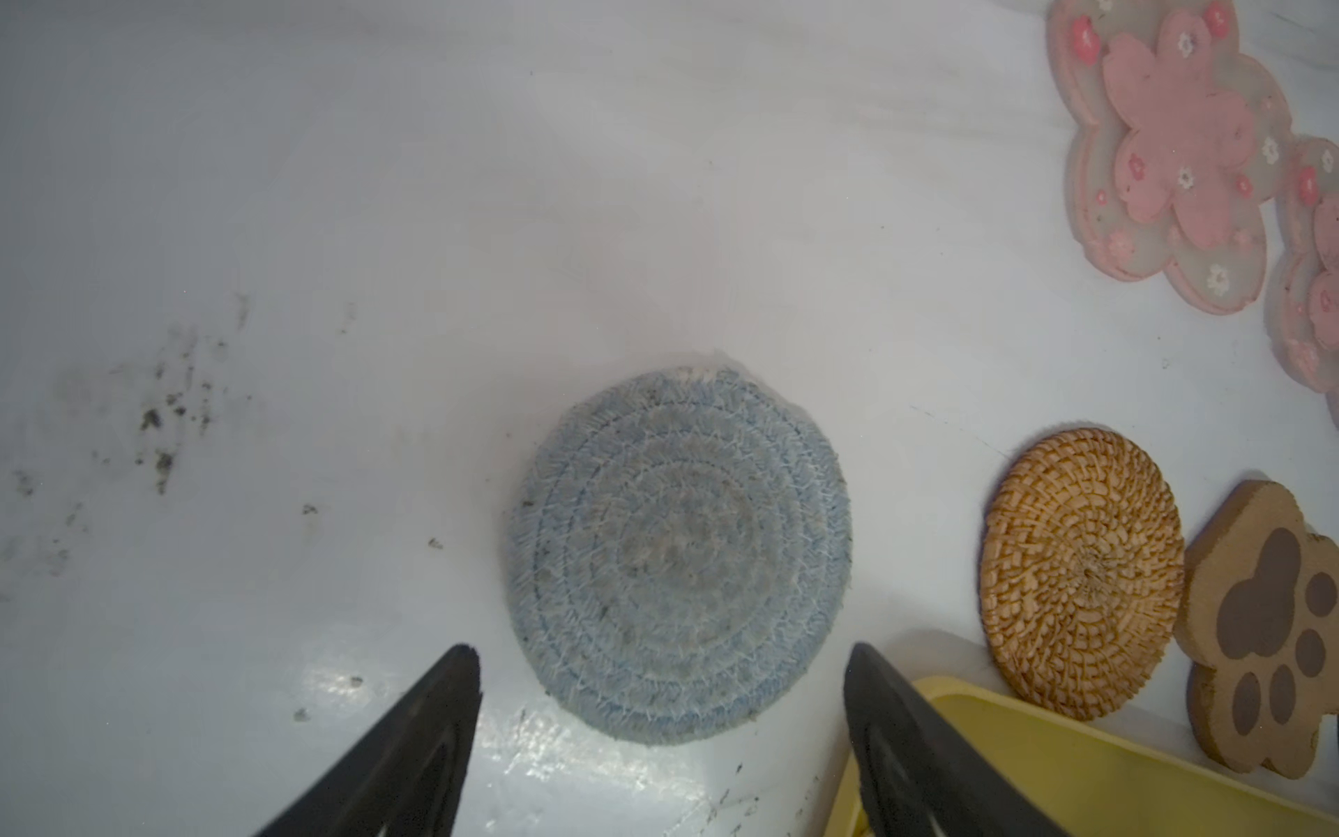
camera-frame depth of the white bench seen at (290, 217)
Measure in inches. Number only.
4.7
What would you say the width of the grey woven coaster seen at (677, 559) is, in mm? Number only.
113
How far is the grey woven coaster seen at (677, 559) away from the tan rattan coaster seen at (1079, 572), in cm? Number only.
16.5
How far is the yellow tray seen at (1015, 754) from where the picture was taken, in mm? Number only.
174
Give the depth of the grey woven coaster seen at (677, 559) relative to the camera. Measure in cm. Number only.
14.6
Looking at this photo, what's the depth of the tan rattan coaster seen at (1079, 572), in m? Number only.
0.185
